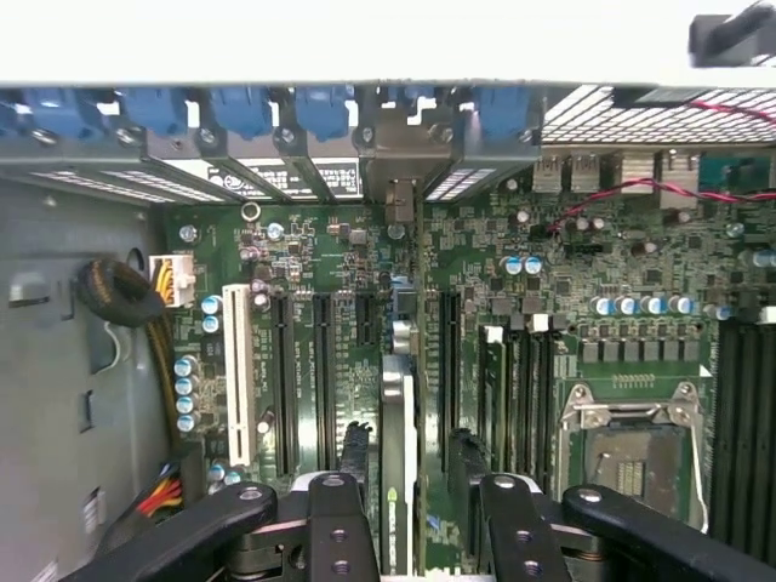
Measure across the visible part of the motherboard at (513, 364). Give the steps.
Real size ~ 27.4 cm
Endpoints: (178, 407), (720, 339)
Size in pixels = sqrt((720 - 178)**2 + (407 - 339)**2) = 546 px
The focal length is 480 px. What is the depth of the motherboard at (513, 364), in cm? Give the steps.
Depth = focal length * real size / size in pixels = 480 * 27.4 / 546 = 24.1 cm
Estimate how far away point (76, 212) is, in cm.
17.0
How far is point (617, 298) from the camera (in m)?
0.238
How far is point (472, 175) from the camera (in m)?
0.150
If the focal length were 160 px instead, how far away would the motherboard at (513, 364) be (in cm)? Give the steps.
Depth = focal length * real size / size in pixels = 160 * 27.4 / 546 = 8.0 cm
